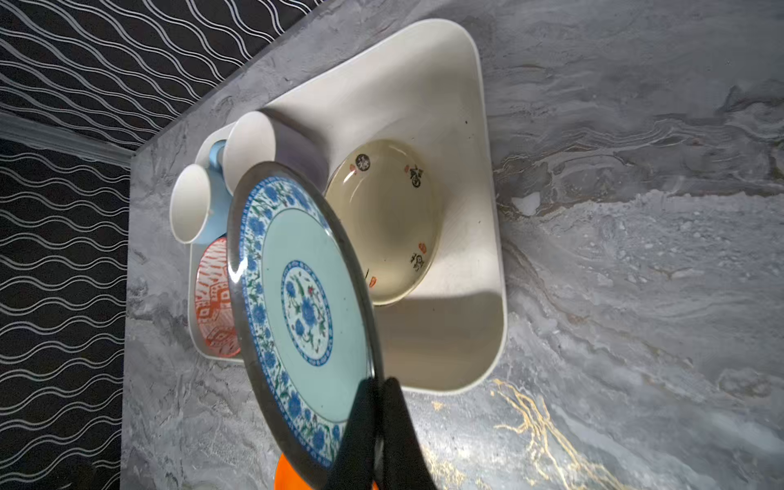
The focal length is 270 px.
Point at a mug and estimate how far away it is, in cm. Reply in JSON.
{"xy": [199, 203], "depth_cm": 30.9}
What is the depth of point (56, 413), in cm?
54.9
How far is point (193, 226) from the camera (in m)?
0.305
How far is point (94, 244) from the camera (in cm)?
64.3
